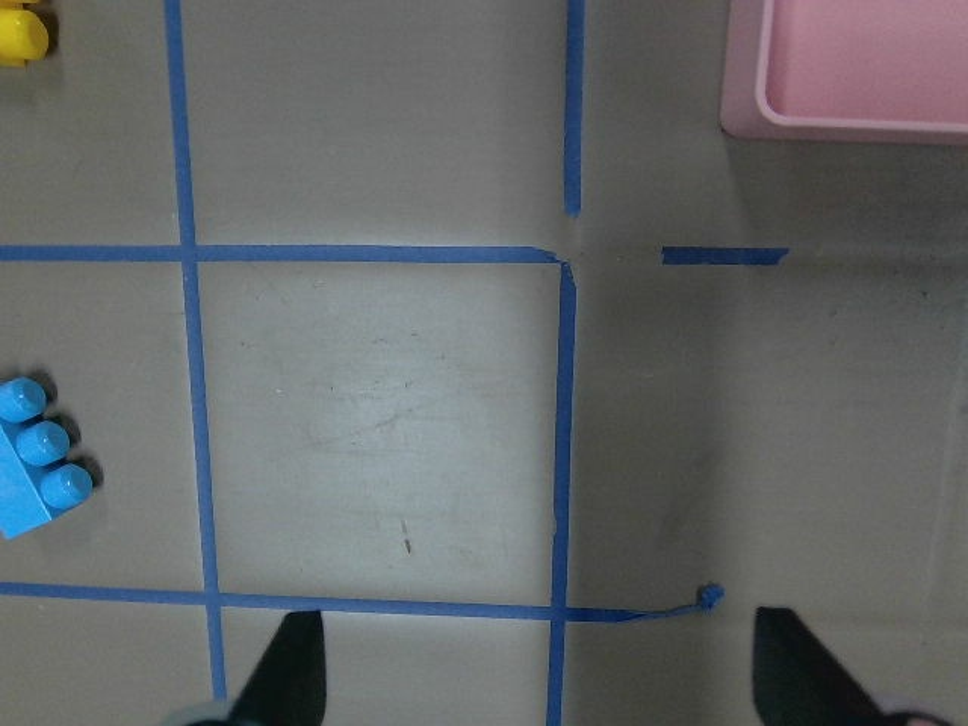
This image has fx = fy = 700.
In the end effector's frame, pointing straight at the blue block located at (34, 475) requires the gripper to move down.
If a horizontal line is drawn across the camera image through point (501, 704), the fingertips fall above it.
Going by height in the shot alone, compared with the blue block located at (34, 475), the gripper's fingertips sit lower.
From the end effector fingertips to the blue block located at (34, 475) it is 42 cm.
